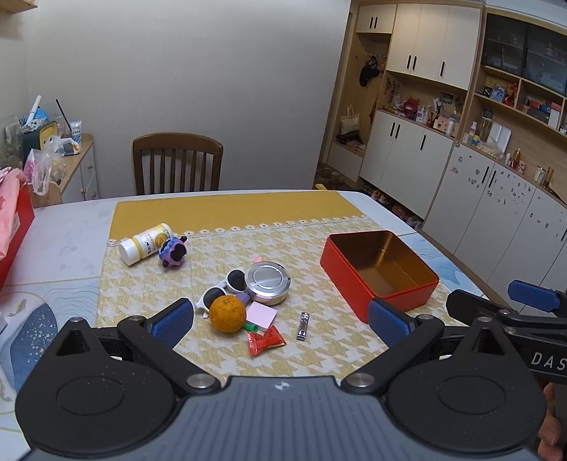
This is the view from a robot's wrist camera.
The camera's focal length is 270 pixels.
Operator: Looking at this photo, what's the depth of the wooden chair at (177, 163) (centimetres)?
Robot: Roughly 124.9 centimetres.
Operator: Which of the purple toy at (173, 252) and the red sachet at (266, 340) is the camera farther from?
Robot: The purple toy, I'd say.
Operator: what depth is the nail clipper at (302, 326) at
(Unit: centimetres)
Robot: Somewhere near 40.5 centimetres.
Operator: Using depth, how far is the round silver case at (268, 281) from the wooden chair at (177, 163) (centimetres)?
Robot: I get 104.2 centimetres.
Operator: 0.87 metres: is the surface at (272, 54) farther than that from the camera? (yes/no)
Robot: Yes
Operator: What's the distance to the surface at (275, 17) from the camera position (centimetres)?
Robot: Looks like 107.0 centimetres.
